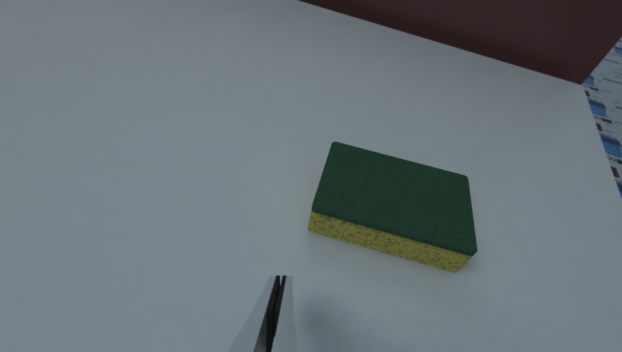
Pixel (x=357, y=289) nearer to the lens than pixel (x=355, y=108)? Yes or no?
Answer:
Yes
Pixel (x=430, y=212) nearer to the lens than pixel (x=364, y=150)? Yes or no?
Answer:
Yes
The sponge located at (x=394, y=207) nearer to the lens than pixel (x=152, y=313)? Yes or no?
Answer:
No
